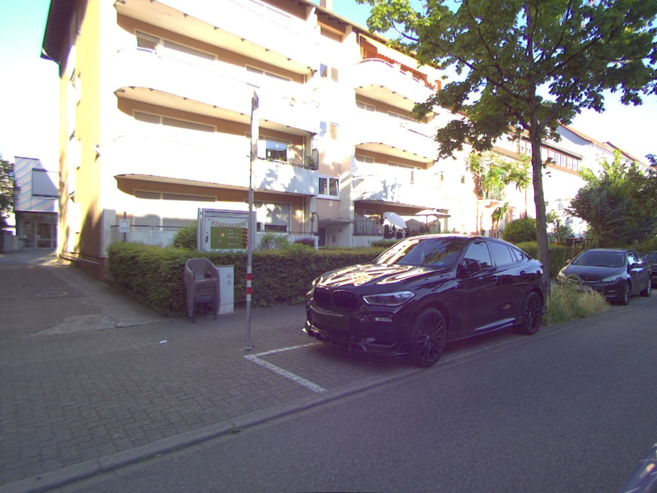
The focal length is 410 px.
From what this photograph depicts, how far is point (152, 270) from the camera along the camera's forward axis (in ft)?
29.6

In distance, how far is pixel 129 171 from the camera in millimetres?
13081

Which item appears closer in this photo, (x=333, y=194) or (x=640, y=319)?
(x=640, y=319)

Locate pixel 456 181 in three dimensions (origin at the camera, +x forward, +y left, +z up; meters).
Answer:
(26.67, -8.50, 4.15)

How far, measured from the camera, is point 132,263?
407 inches

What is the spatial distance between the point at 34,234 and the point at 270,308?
37.6 meters

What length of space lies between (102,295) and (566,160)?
42.6m

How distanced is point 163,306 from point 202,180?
761cm

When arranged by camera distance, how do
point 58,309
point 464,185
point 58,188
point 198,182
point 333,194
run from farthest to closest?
point 464,185 → point 58,188 → point 333,194 → point 198,182 → point 58,309

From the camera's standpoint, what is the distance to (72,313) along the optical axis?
8535 mm

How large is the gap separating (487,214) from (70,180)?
25.8 m

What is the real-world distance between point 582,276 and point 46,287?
14981 millimetres

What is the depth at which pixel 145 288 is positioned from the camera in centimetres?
962

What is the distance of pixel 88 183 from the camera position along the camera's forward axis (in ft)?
52.9

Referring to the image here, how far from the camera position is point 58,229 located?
2350 centimetres

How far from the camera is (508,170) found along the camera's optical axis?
2851cm

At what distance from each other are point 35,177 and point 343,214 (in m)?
30.1

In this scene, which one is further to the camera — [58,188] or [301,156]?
[58,188]

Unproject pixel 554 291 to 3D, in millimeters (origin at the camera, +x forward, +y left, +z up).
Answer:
(8710, -4913, -925)

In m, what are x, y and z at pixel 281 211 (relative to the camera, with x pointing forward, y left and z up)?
(18.40, 2.11, 1.52)

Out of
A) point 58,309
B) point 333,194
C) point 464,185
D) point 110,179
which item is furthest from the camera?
point 464,185

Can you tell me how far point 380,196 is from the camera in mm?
19842

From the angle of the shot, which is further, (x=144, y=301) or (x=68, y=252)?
(x=68, y=252)
